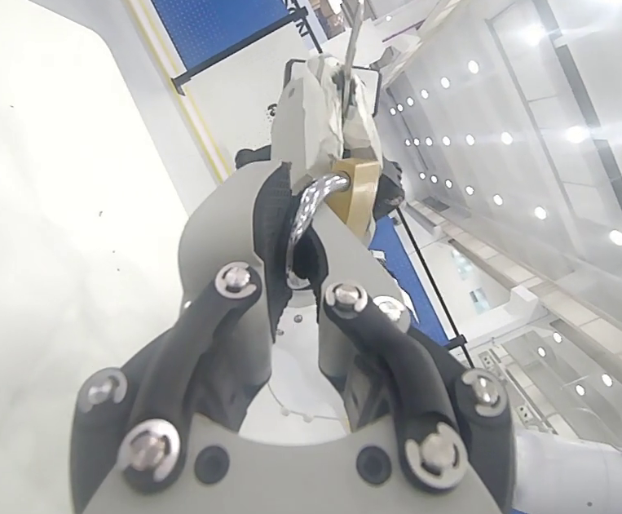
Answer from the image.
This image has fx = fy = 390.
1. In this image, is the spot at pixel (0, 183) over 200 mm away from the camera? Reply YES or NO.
YES.
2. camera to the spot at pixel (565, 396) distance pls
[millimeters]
Its depth is about 5995 mm.
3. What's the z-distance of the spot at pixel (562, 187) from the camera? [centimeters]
Depth: 516.5 cm.
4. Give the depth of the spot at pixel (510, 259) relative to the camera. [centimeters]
Maybe 684.9 cm.
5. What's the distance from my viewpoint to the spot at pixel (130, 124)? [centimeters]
The camera is 55.0 cm from the spot at pixel (130, 124).
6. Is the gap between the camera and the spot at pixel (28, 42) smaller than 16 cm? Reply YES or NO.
NO.
